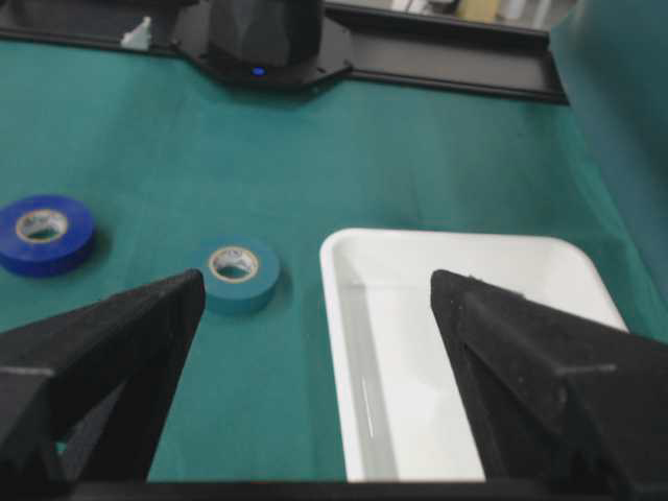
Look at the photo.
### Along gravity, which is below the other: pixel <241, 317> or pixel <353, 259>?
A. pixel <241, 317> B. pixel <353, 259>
A.

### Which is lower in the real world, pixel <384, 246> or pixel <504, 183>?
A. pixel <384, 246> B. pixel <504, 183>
B.

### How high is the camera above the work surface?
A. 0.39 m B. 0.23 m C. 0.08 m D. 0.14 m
A.

